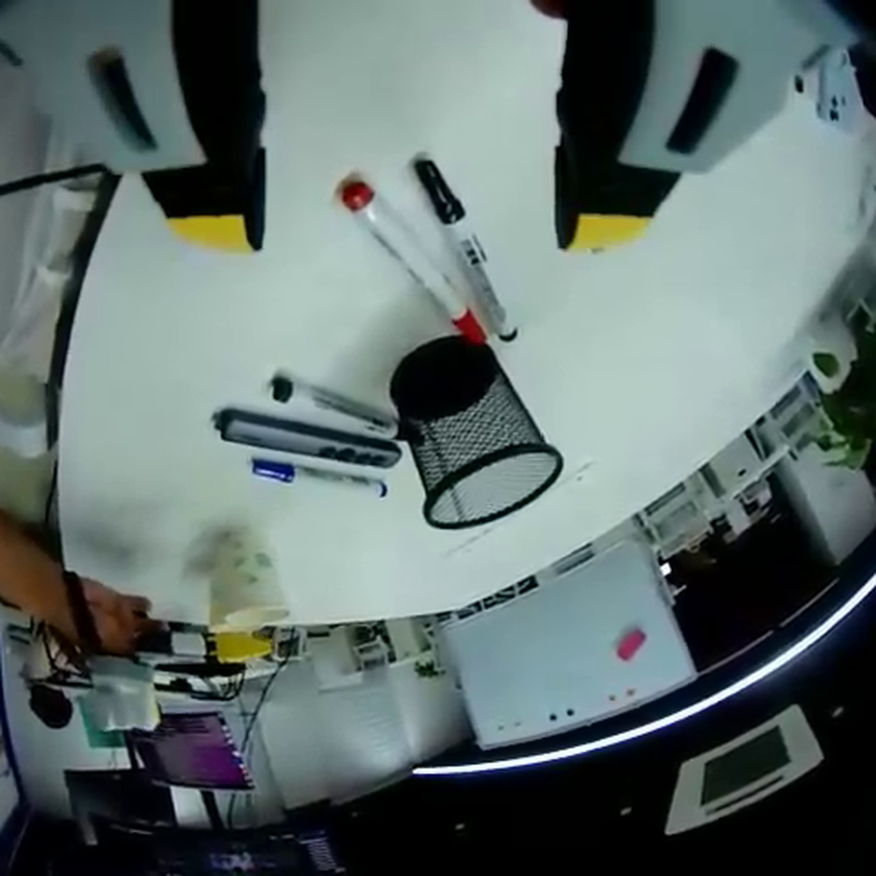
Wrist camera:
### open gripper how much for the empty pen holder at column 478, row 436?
7.3 centimeters or so.

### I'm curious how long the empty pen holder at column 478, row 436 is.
Probably 12.8 centimeters.

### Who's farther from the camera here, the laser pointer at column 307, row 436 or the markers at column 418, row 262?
Probably the laser pointer.

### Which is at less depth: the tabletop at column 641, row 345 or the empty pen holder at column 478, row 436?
The closer one is the empty pen holder.

